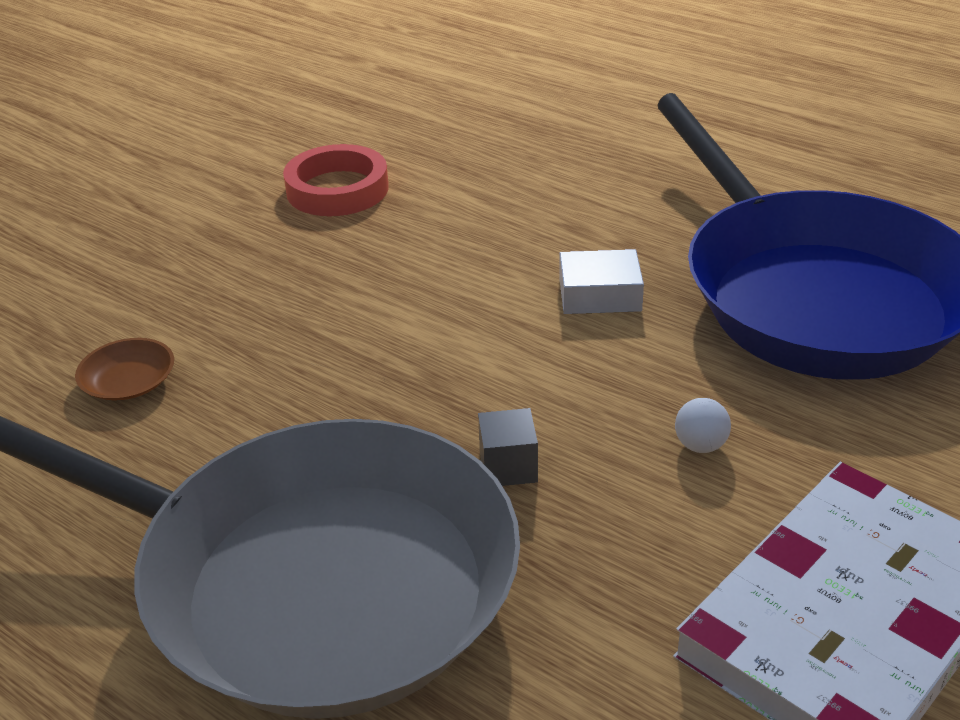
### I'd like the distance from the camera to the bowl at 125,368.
95.0 centimetres.

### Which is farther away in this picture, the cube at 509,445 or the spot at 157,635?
The cube at 509,445.

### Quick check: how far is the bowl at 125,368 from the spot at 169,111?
48.1 centimetres.

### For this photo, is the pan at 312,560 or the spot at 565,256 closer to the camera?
The pan at 312,560.

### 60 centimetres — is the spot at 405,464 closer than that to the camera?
Nope.

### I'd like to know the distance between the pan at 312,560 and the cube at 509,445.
15.5 centimetres.

